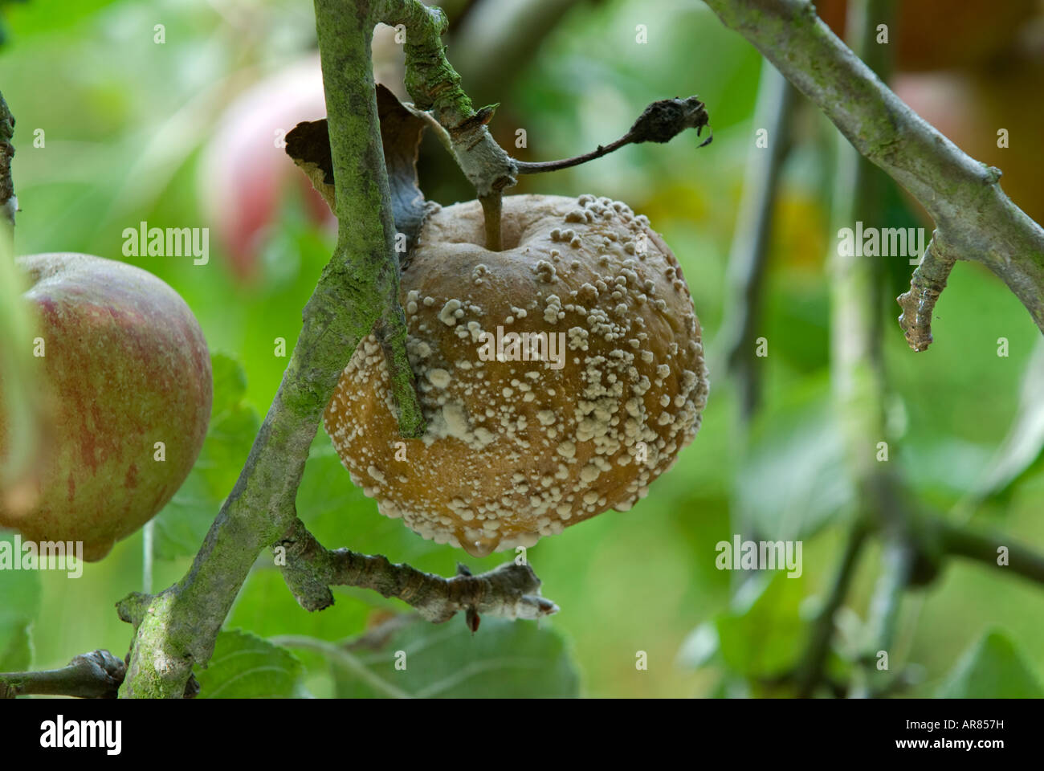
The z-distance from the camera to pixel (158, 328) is 10.4 inches.
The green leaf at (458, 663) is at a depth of 13.4 inches.
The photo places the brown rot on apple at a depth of 9.7 inches.
